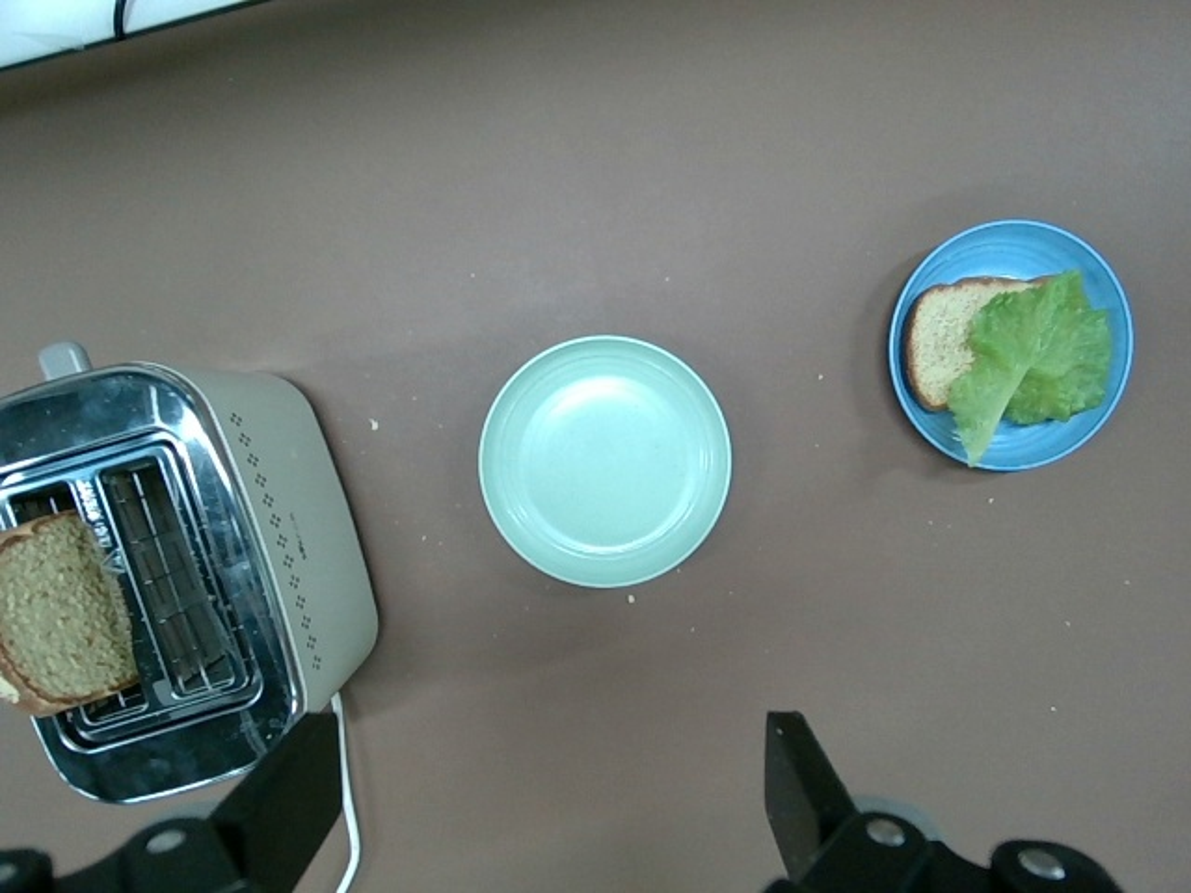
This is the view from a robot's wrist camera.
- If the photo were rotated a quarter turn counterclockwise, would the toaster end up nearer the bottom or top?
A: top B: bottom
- B
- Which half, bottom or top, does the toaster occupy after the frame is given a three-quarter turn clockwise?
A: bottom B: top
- A
